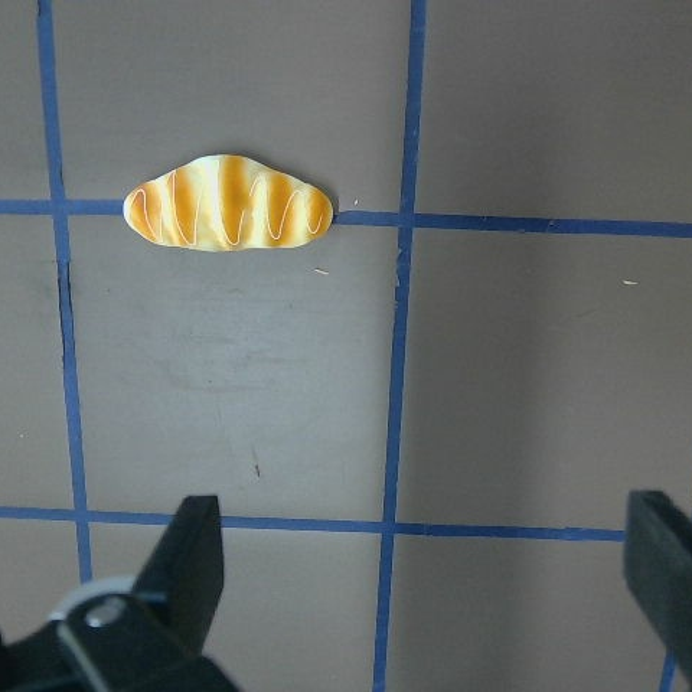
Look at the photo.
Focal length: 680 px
Give the fingertip-relative position of the bread roll seen at column 221, row 202, gripper frame. Measure in cm.

left by 11.5 / up by 7.1 / forward by 28.4

